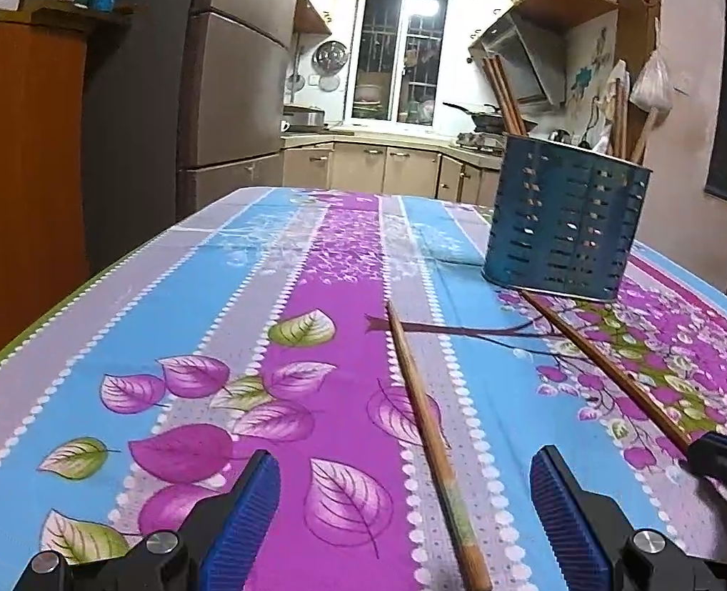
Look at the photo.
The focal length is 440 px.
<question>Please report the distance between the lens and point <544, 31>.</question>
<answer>About 1.989m.</answer>
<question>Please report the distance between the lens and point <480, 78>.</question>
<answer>About 3.145m.</answer>
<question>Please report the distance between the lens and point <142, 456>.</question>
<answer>About 0.164m.</answer>
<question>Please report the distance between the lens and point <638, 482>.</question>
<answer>About 0.164m.</answer>
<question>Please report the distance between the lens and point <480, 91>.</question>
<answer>About 3.178m.</answer>
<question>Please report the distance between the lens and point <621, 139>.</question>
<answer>About 0.379m.</answer>
